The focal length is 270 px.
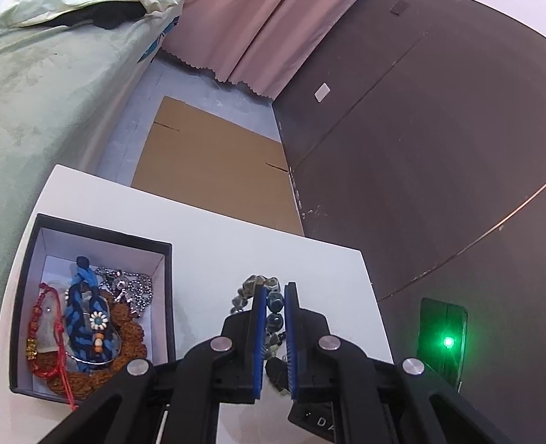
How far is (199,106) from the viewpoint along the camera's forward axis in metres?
1.262

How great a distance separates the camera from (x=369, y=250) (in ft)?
2.784

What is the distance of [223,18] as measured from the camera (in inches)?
45.50

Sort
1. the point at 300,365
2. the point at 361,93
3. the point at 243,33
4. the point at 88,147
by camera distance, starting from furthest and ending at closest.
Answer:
1. the point at 243,33
2. the point at 361,93
3. the point at 88,147
4. the point at 300,365

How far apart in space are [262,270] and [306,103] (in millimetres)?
1301

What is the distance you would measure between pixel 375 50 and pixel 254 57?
0.707m

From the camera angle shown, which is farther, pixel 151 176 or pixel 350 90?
pixel 350 90

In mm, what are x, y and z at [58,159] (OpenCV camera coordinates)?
(-261, -75, 250)

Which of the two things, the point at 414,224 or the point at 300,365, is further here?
the point at 414,224

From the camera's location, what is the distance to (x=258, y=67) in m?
1.453

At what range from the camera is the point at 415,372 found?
6.2 cm

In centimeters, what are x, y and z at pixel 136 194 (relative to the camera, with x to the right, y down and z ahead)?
(-14.4, -2.9, 26.3)

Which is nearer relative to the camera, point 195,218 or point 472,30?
point 195,218

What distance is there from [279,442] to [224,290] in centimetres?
16.2

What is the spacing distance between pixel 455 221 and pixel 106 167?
41.91 inches

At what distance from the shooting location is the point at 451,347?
4.65 inches

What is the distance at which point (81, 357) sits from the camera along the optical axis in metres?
0.129

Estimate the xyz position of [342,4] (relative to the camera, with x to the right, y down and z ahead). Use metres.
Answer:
(0.394, -1.241, 1.154)

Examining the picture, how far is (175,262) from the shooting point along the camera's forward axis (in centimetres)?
25.0

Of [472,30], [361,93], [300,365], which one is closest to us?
[300,365]

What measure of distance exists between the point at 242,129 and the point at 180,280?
1.238m

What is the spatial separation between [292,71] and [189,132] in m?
0.811

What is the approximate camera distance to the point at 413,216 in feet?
2.411
